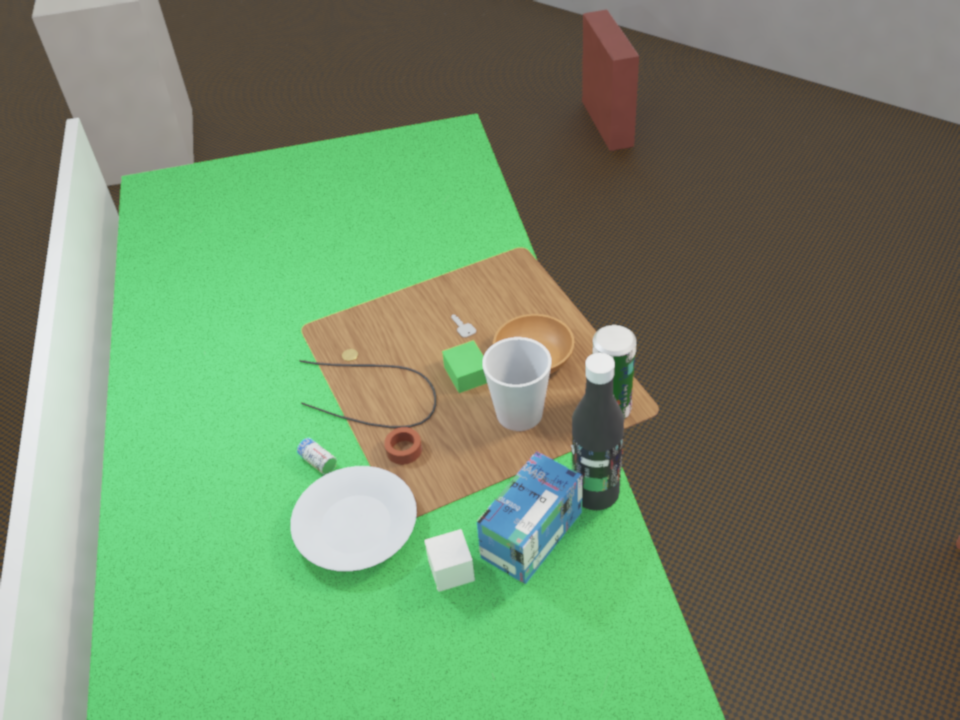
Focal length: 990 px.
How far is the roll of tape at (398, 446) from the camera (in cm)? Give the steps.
True size ≈ 4.6 cm
Opposite edges: (385, 449), (420, 442)
Size in pixels = √((420 − 385)² + (449 − 442)²) = 36 px
Distance = focal length × true size ÷ size in pixels = 990 × 4.6 ÷ 36 = 126.5 cm
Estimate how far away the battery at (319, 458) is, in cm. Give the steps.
True size ≈ 5.6 cm
Opposite edges: (300, 443), (333, 469)
Size in pixels = √((333 − 300)² + (469 − 443)²) = 42 px
Distance = focal length × true size ÷ size in pixels = 990 × 5.6 ÷ 42 = 132.0 cm
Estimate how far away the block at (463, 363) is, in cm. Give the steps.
True size ≈ 6.2 cm
Opposite edges: (458, 346), (472, 387)
Size in pixels = √((472 − 458)² + (387 − 346)²) = 43 px
Distance = focal length × true size ÷ size in pixels = 990 × 6.2 ÷ 43 = 142.7 cm
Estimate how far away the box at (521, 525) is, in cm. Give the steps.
True size ≈ 14.4 cm
Opposite edges: (492, 564), (567, 467)
Size in pixels = √((567 − 492)² + (564 − 467)²) = 123 px
Distance = focal length × true size ÷ size in pixels = 990 × 14.4 ÷ 123 = 115.9 cm
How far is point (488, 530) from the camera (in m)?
1.119
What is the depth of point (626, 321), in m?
2.611
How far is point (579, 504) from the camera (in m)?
1.195
